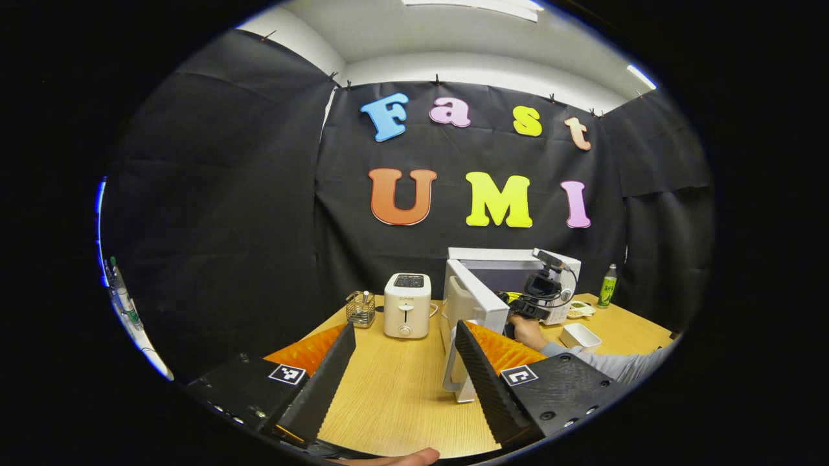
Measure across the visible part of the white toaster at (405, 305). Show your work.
True size ~ 11.2 cm
Endpoints: (383, 305), (429, 305)
Size in pixels = 429 - 383 = 46 px
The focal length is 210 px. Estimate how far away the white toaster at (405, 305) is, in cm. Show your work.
Depth = focal length * true size / size in pixels = 210 * 11.2 / 46 = 51.1 cm
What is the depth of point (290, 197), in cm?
72.3
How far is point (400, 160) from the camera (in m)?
0.902
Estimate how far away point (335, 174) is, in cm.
87.1
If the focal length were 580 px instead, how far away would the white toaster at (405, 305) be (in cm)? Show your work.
Depth = focal length * true size / size in pixels = 580 * 11.2 / 46 = 141.2 cm
